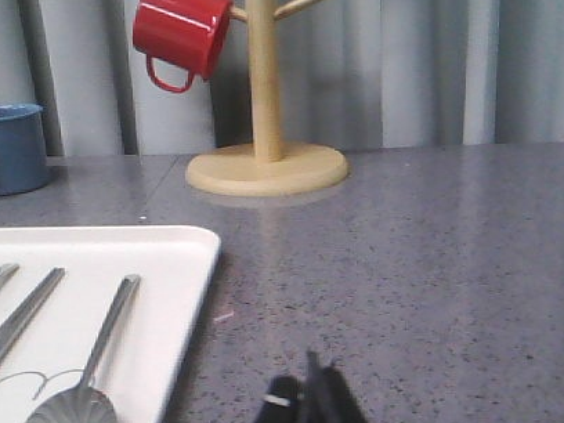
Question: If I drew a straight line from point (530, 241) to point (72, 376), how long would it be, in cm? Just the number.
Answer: 29.9

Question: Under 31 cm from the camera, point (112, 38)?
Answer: no

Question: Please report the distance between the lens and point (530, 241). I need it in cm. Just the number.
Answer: 44.9

